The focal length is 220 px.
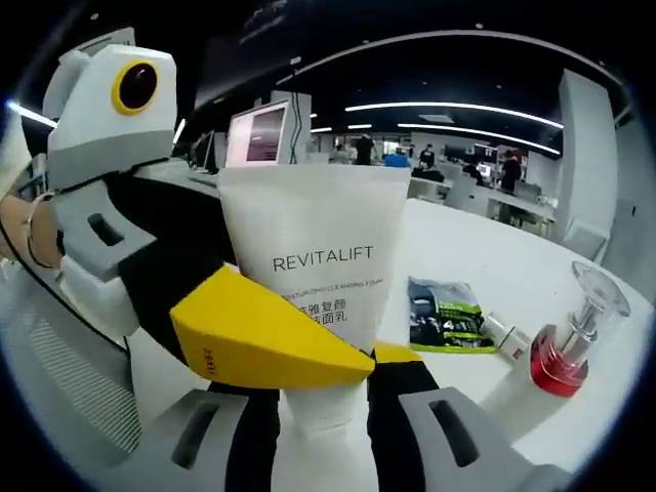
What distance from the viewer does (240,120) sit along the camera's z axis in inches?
26.52

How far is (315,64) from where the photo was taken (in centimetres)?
284.6

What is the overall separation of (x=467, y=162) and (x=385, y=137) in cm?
201.4

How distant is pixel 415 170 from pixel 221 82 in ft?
7.793

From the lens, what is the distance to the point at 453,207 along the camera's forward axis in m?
1.709

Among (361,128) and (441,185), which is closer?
(441,185)

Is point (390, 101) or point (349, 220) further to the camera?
point (390, 101)

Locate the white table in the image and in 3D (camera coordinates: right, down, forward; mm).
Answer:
(482, 267), at (345, 44, 382)

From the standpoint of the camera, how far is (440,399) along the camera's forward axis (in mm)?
53

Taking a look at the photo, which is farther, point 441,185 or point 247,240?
point 441,185

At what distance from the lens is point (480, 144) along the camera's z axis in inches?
135.69

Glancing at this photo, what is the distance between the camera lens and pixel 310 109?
4178 mm

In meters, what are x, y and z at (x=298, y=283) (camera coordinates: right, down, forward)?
(-0.007, 0.011, 0.062)

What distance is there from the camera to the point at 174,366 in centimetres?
17.2

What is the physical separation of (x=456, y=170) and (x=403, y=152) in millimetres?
2206

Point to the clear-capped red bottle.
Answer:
(569,343)

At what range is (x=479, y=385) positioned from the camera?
14.8 centimetres

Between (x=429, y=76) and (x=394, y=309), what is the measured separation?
436.5cm

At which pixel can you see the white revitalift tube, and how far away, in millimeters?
[312,261], 61 millimeters

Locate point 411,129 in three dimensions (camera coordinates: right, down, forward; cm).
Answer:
(205.9, -276.0, 429.3)
